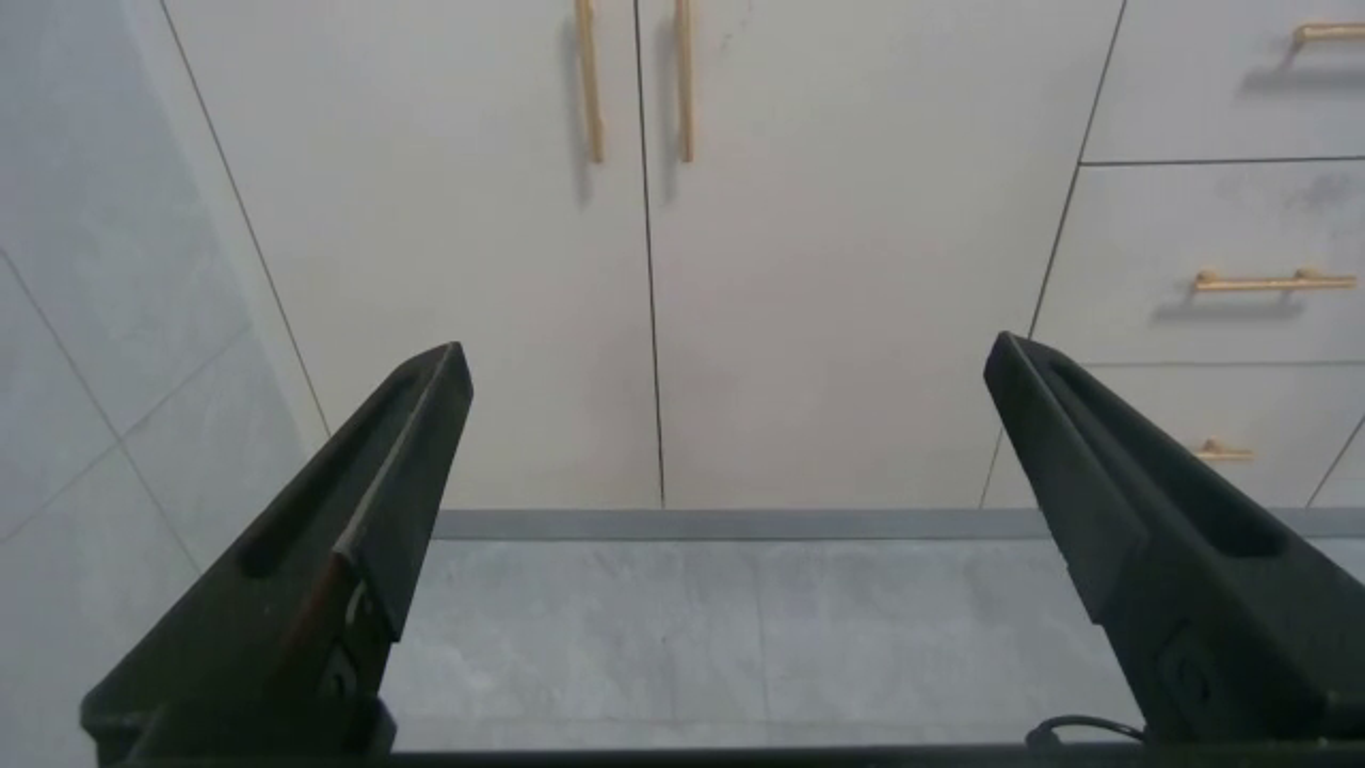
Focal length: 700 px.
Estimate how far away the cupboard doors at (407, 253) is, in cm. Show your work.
Real span ≈ 39.0 cm
Opposite edges: (267, 260), (644, 243)
Span in pixels = sqrt((644 - 267)^2 + (260 - 243)^2) = 377 px
Depth = focal length * real span / span in pixels = 700 * 39.0 / 377 = 72.4 cm
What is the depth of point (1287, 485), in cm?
92.0
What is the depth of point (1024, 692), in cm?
83.4
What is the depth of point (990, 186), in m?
0.673
